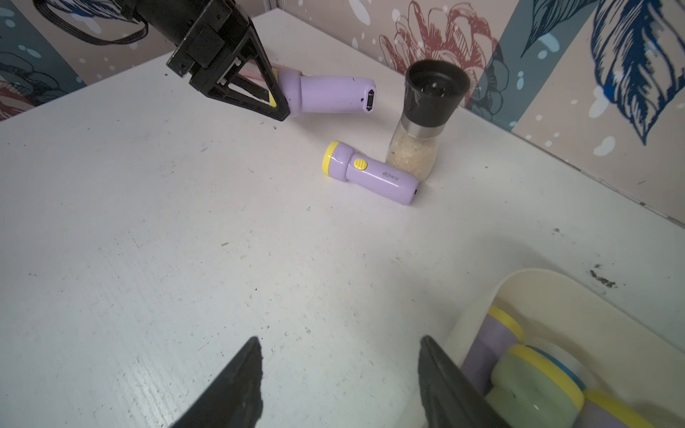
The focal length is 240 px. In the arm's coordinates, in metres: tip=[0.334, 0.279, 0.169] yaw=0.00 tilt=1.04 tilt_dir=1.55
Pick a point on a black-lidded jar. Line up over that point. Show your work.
Black-lidded jar: at (419, 148)
Where the gripper would land: (334, 366)
Offset right in the image ≈ 0.093 m
Offset up in the image ≈ 0.205 m
Image right, in the arm's axes = (cos(yaw), sin(yaw)) = (cos(0.00), sin(0.00)) = (1.000, 0.000)
Image up, in the arm's axes = (-sin(yaw), cos(yaw)) = (0.000, 1.000)
Move = offset right × image right + offset up × image up = 0.093 × (1.000, 0.000) + 0.205 × (0.000, 1.000) = (0.093, 0.205) m
New position = tip + move = (0.334, 0.279) + (0.093, 0.205) = (0.427, 0.484) m
Distance to move = √(0.093² + 0.205²) = 0.225 m
Lined up to begin with (within 0.02 m)? 0.225 ≥ 0.02, so no
